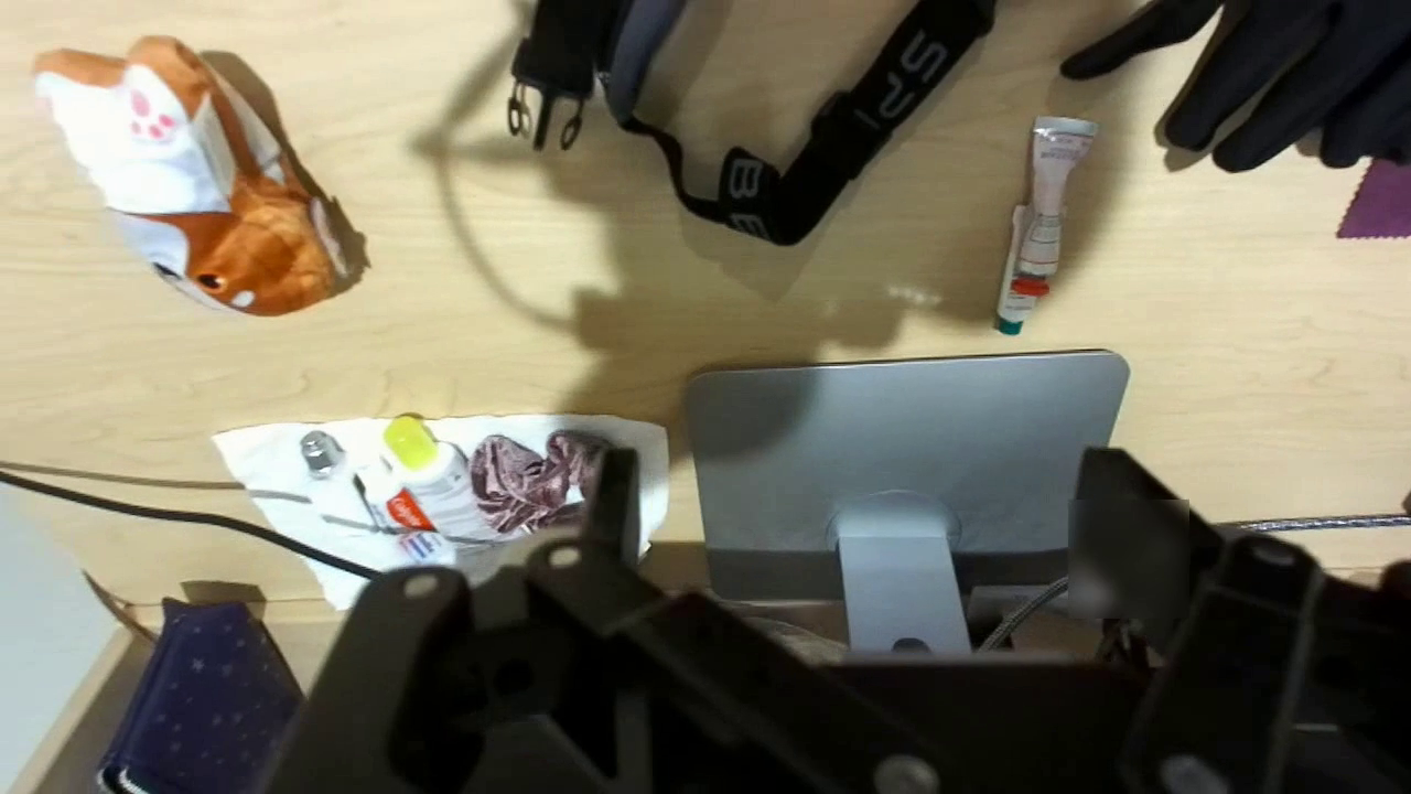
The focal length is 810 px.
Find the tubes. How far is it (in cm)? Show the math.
Position in the image: (1043, 235)
Edges: (1006, 334), (1067, 118)
Span in the image = √((1067 - 1006)² + (334 - 118)²) = 224 px
Actual span ≈ 10.9 cm
Depth = focal length · actual span / span in the image = 810 · 10.9 / 224 = 39.4 cm
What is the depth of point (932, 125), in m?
0.36
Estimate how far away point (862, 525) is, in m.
0.52
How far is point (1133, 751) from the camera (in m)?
0.07
